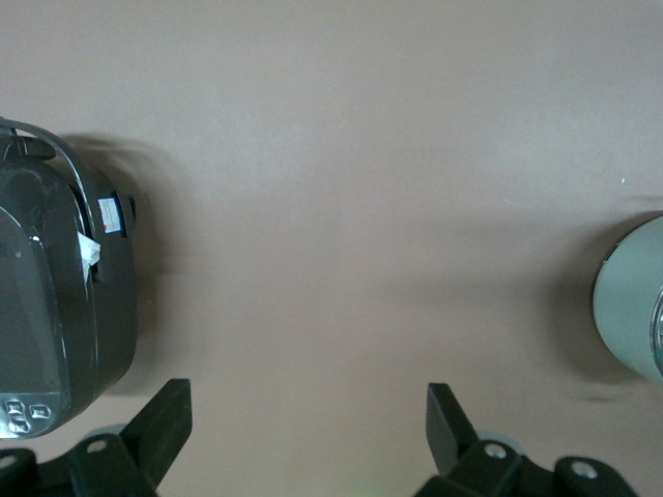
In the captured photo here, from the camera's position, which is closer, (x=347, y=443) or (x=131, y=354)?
(x=131, y=354)

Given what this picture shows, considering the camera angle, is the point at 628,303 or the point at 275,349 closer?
the point at 628,303

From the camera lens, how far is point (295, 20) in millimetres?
555

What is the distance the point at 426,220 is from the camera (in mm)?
592

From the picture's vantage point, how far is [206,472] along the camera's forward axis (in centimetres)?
68.2

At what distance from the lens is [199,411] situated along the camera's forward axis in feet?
2.18

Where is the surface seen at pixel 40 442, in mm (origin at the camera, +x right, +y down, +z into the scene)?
(-508, 328, 689)

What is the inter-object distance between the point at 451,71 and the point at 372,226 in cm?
24.1

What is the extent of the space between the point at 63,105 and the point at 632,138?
0.82 m

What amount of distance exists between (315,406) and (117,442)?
1.904 ft

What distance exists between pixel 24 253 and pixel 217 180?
25.5 centimetres

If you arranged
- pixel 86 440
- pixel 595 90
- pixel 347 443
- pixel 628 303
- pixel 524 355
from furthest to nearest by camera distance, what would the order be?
1. pixel 347 443
2. pixel 524 355
3. pixel 595 90
4. pixel 628 303
5. pixel 86 440

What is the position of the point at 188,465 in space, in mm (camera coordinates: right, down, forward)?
(-251, 364, 682)

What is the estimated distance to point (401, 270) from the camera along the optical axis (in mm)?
606

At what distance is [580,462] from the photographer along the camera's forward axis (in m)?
0.10

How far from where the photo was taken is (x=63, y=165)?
0.48 m

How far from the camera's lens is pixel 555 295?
0.60m
